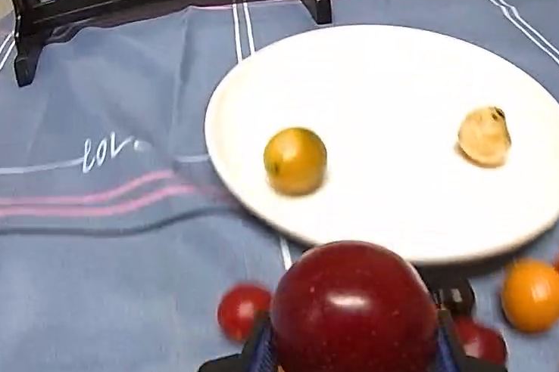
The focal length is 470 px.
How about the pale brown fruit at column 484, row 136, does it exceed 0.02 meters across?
yes
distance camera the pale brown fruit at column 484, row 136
approximately 0.296 meters
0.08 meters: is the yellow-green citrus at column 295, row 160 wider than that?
no
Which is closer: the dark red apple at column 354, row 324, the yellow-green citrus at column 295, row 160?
the dark red apple
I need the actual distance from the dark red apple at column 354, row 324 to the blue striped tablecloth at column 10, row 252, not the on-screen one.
approximately 0.261 meters
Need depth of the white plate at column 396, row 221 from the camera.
approximately 0.276 meters
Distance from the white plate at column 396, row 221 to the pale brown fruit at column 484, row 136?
approximately 0.085 meters
